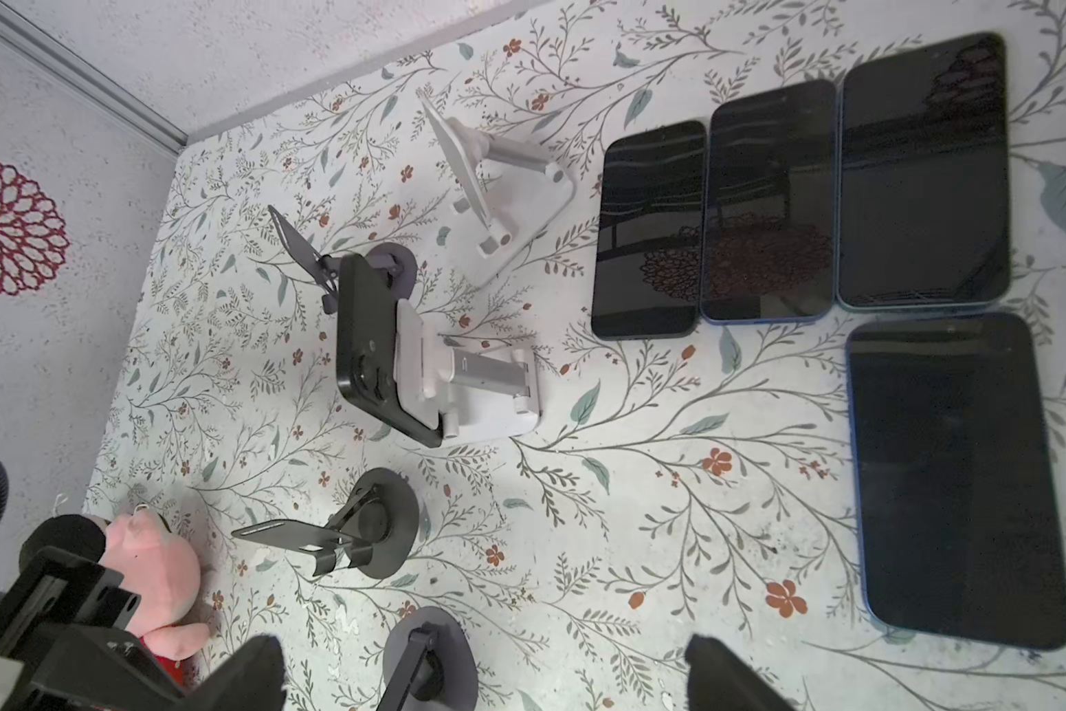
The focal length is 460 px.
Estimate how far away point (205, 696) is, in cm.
7.5
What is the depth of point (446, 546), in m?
0.36
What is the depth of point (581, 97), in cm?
38.5
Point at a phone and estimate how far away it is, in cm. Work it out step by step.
Location: (923, 139)
Opposite edges: (923, 48), (923, 306)
Span in pixels = 306 − 48 = 258 px
Actual span ≈ 14.6 cm
Distance = focal length × actual span / span in pixels = 460 × 14.6 / 258 = 26.0 cm
